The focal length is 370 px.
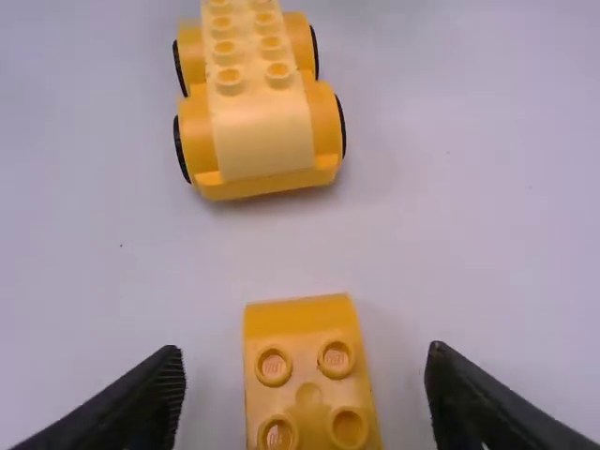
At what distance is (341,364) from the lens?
90 mm

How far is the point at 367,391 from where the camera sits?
0.088 meters

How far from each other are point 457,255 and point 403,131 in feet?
0.210

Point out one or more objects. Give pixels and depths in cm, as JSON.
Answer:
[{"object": "studded block", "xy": [309, 370], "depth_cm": 9.0}]

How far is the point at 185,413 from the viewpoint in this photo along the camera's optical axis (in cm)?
10.8

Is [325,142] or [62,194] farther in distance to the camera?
[62,194]

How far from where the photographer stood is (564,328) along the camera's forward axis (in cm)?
12.0

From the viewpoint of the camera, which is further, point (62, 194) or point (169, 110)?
point (169, 110)

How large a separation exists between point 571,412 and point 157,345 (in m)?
0.128

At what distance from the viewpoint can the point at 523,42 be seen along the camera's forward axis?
201 millimetres

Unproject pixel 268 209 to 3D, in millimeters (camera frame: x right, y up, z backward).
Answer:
(-13, 8, -145)

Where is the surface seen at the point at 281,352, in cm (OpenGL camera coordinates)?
(-0.5, -3.0, -9.0)

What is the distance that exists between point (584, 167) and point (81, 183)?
213 millimetres

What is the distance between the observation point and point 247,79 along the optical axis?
4.91 inches

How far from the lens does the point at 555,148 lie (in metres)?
0.161

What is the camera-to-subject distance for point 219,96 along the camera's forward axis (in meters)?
0.121

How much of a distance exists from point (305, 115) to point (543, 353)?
108mm

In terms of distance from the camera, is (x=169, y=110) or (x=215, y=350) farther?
(x=169, y=110)
